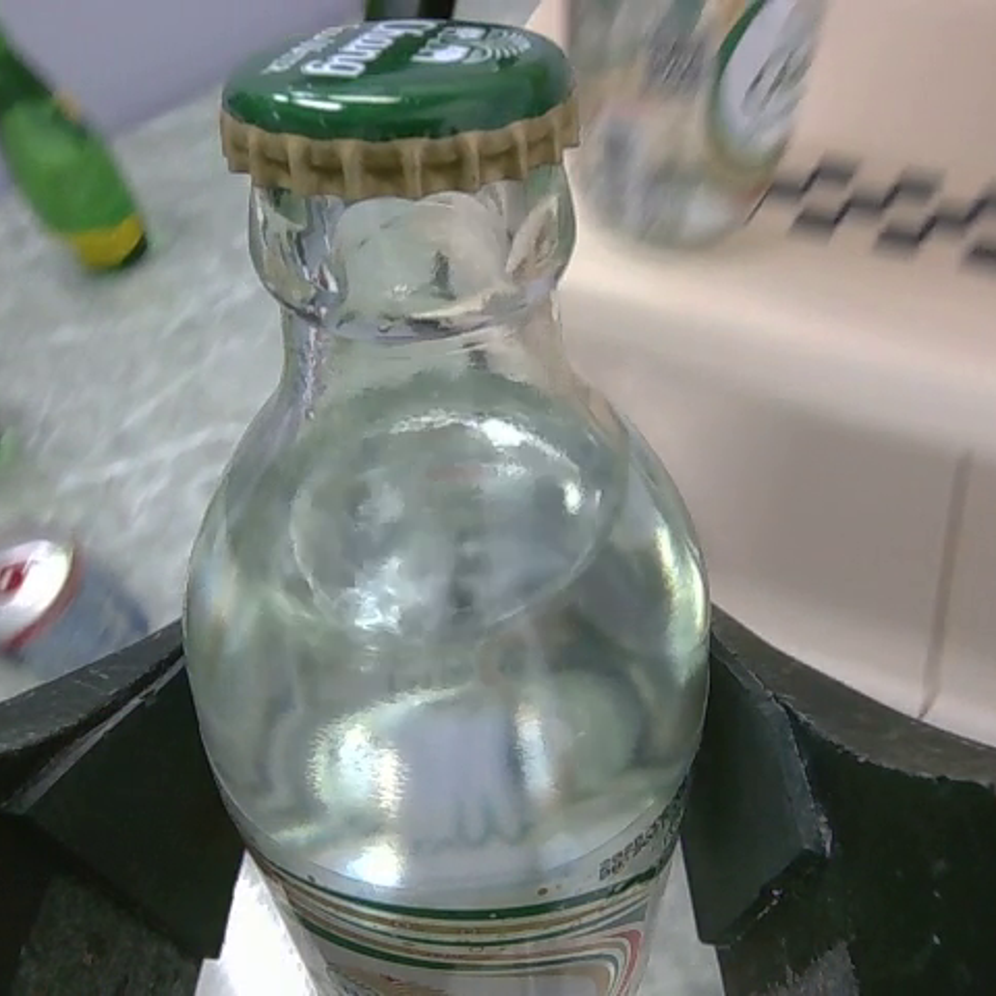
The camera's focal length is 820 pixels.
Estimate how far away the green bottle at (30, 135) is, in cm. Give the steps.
Physical size ≈ 5.4 cm
Opposite edges: (3, 154), (74, 107)
Apparent size = sqrt((74 - 3)^2 + (154 - 107)^2) = 85 px
Distance = focal length * physical size / apparent size = 820 * 5.4 / 85 = 52.1 cm
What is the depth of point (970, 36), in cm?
28.2
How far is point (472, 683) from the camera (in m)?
0.081
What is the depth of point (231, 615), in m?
0.089
